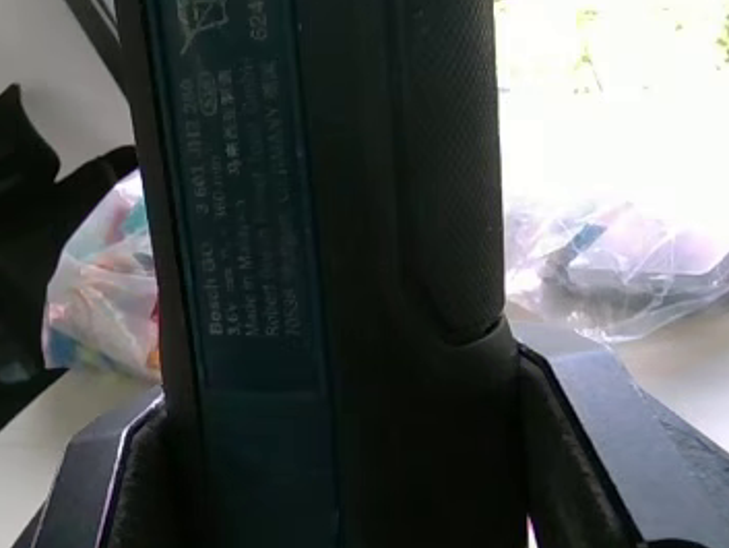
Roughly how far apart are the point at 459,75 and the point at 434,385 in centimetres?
2.7

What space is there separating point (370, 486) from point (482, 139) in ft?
0.108

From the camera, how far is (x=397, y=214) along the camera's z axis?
0.070 metres

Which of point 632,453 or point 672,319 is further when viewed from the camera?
point 672,319

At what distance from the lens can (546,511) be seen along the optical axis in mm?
76

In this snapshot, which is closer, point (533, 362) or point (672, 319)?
point (533, 362)

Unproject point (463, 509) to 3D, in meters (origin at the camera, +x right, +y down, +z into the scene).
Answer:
(0.009, 0.022, 0.077)

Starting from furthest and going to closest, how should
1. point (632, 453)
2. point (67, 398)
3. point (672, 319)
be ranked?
point (67, 398), point (672, 319), point (632, 453)

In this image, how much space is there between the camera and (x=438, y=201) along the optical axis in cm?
7.2

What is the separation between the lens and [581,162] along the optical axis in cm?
43.5

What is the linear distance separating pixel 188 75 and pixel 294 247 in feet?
0.055

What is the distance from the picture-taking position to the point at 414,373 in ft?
0.237

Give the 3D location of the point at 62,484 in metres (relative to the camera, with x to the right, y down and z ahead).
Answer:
(-0.028, 0.020, 0.073)

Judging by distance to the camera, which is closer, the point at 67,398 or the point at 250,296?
the point at 250,296

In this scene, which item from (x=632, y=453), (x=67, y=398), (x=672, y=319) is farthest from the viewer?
(x=67, y=398)

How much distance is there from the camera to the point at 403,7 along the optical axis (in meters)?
0.068

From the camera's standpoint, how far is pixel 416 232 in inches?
2.79

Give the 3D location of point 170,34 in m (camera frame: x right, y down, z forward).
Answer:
(-0.016, -0.020, 0.068)

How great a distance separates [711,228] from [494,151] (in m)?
0.301

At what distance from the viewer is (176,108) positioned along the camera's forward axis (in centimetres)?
7.0

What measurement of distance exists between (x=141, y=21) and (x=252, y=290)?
0.025 m

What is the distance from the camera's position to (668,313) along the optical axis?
0.343 metres
